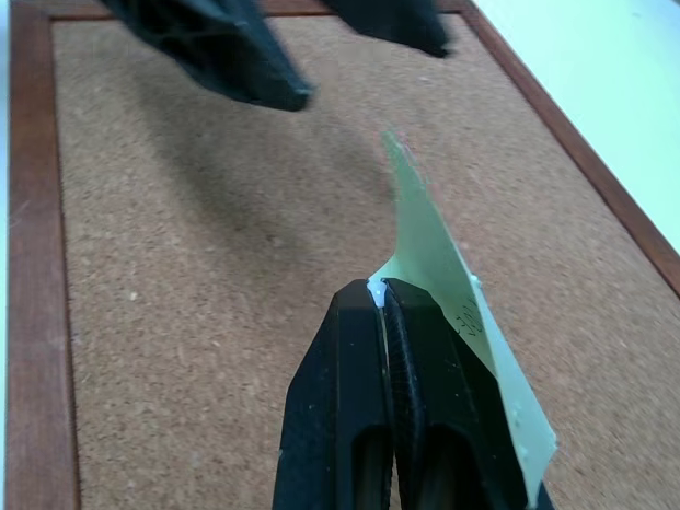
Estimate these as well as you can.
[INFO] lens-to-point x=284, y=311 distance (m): 0.164
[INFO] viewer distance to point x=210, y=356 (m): 0.150
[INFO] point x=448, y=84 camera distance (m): 0.261
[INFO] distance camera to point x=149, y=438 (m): 0.133
